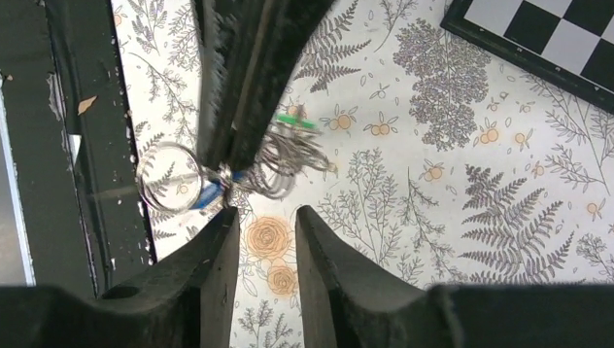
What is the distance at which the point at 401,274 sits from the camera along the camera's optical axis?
1.298ft

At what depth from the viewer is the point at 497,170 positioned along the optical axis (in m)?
0.39

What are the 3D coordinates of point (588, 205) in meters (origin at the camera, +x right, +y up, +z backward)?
(0.248, -0.028, -0.395)

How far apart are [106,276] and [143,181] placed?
0.327 ft

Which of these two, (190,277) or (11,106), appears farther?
(11,106)

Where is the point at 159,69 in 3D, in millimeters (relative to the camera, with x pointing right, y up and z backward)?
(-140, 99, -384)

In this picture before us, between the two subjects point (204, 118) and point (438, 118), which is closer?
point (204, 118)

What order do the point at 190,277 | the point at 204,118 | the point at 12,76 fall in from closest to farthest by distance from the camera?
1. the point at 190,277
2. the point at 204,118
3. the point at 12,76

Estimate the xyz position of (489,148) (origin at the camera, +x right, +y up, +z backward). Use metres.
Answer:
(0.162, 0.023, -0.391)

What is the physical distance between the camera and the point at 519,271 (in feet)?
1.30

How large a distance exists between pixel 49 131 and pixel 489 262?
42.9 cm

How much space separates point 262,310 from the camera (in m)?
0.40

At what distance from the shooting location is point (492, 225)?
39.4cm

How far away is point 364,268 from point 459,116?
33.2 cm

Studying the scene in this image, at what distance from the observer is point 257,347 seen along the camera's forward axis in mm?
397

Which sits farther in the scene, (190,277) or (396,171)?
(396,171)

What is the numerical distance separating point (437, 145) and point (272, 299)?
0.21 meters

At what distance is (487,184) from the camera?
39.3 centimetres

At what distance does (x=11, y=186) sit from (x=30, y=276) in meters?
0.09

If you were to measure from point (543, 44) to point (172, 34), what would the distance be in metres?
0.33

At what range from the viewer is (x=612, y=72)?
36.9 centimetres

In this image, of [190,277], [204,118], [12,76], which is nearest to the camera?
[190,277]

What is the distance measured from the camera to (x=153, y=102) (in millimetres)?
385
